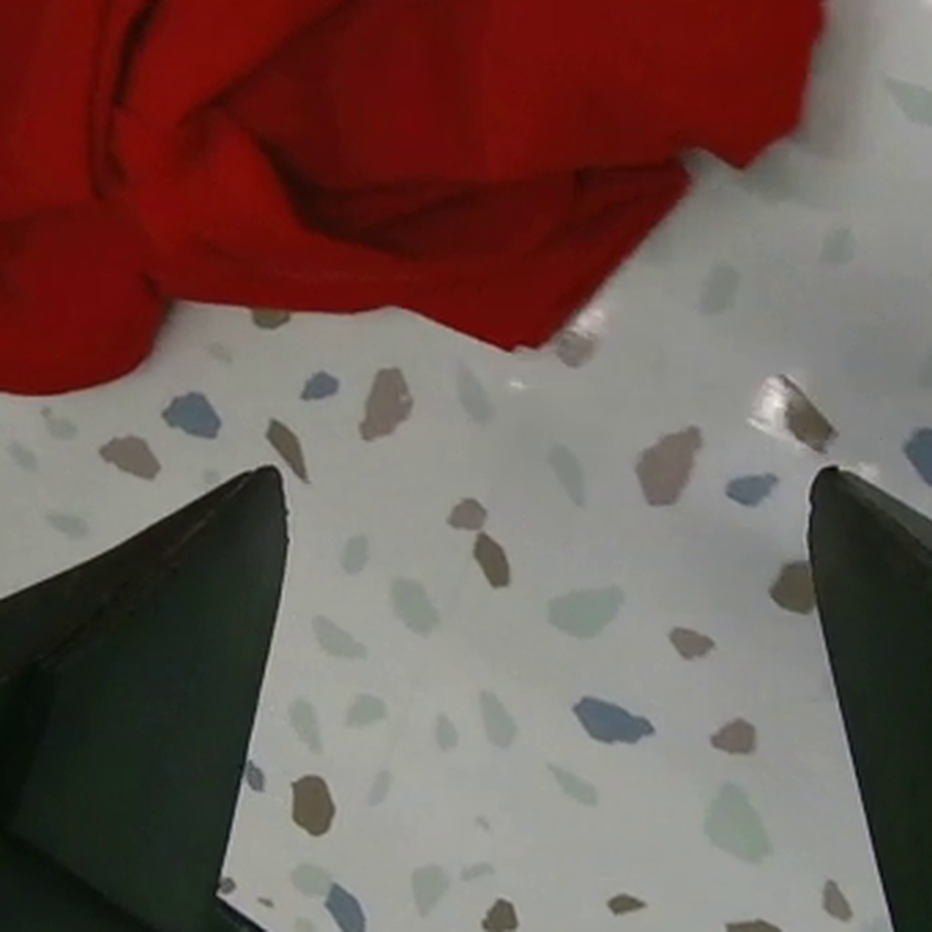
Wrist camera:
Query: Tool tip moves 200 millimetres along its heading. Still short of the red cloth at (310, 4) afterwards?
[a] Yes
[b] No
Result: b
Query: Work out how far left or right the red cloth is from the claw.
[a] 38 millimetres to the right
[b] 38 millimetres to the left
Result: b
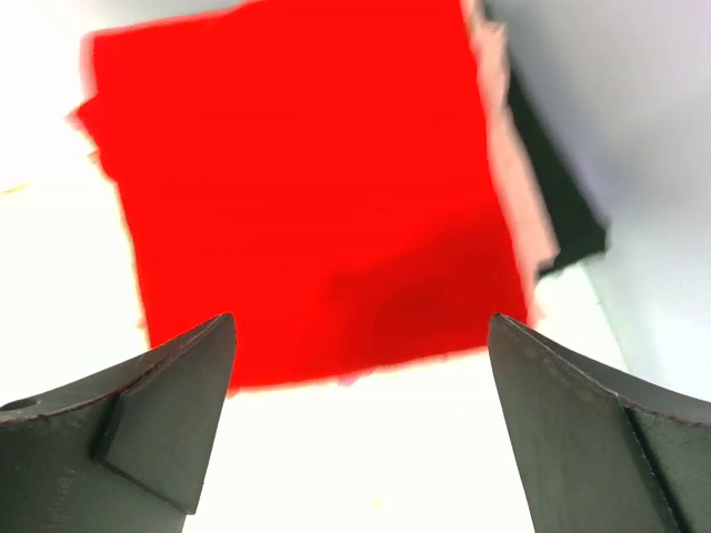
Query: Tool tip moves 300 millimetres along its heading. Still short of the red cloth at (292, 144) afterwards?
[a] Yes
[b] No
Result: b
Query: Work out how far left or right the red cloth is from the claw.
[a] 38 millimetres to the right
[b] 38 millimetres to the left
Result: b
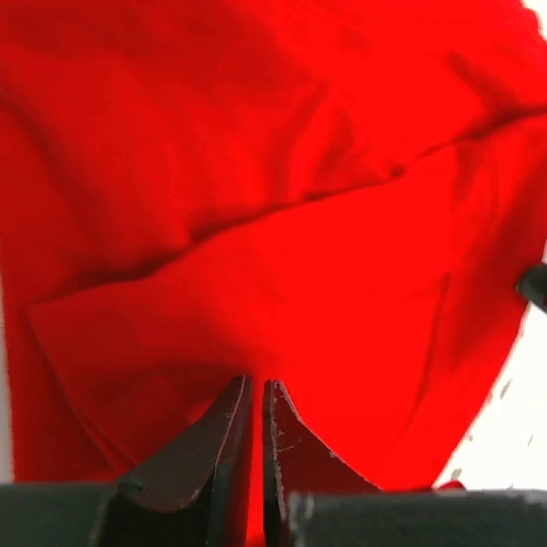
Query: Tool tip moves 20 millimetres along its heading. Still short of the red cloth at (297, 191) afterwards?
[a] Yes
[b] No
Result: a
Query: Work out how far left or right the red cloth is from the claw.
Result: 12 millimetres to the right.
